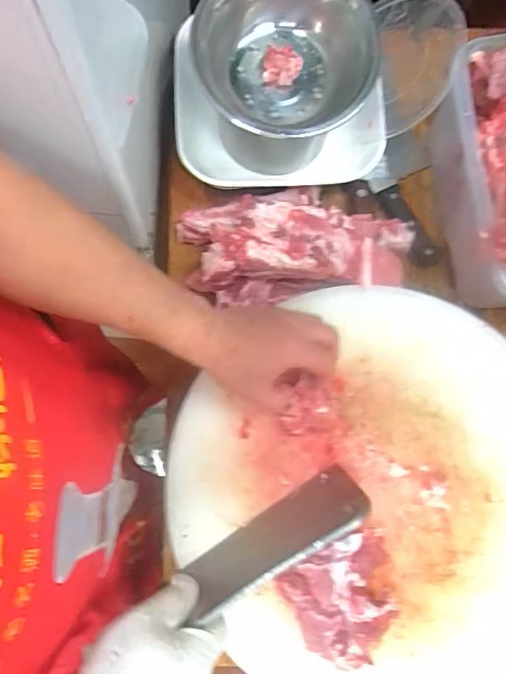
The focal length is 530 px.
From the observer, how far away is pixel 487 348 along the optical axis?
0.595 meters

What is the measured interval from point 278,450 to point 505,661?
288mm

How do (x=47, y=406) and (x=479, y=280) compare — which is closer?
(x=47, y=406)

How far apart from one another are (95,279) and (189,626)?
0.914 feet

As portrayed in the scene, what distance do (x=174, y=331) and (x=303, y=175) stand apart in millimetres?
313

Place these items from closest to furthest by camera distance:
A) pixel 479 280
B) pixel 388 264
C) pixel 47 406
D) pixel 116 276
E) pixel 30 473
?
pixel 30 473 < pixel 47 406 < pixel 116 276 < pixel 388 264 < pixel 479 280

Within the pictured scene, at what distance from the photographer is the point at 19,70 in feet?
1.042

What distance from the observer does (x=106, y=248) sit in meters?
0.410

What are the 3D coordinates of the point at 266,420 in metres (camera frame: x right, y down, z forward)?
(0.012, 0.085, 0.549)

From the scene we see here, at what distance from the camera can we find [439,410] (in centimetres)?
57.8

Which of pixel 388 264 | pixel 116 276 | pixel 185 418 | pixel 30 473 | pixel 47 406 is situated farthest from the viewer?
pixel 388 264

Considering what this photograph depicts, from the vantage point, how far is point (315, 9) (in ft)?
1.834

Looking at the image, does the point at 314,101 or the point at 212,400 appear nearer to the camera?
the point at 212,400

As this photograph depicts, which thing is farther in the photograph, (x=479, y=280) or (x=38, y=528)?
(x=479, y=280)

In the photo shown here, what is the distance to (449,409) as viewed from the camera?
579 mm

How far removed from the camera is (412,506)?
0.553 metres

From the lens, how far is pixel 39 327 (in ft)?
1.426

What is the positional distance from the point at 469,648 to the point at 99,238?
510 millimetres

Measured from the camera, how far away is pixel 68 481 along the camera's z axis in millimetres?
346

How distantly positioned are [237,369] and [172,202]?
0.288 metres

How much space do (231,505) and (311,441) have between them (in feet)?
0.336

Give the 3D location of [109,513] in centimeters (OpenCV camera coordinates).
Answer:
(-11.4, 13.8, 41.9)

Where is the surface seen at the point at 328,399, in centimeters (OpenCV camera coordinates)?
(7.3, 6.2, 54.1)
